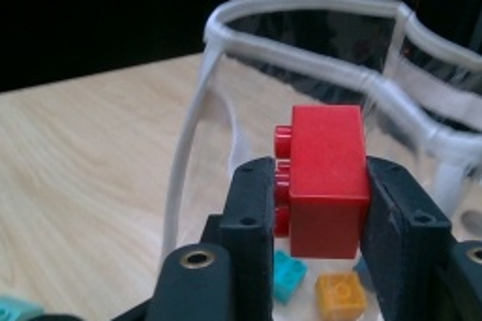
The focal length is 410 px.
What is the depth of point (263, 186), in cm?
8.9
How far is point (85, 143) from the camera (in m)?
0.470
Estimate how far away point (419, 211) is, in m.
0.077
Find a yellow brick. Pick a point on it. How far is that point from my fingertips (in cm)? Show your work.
Where the fingertips would meet: at (316, 185), depth ~ 11.2 cm
Yellow brick: at (338, 288), depth ~ 31.8 cm
Forward = object depth - fingertip depth = 31.8 - 11.2 = 20.6 cm
Right of the fingertips ~ 3.3 cm
Down from the fingertips ~ 9.2 cm
Total distance = sqrt(forward**2 + right**2 + down**2) = sqrt(20.6**2 + 3.3**2 + 9.2**2) = 22.8 cm
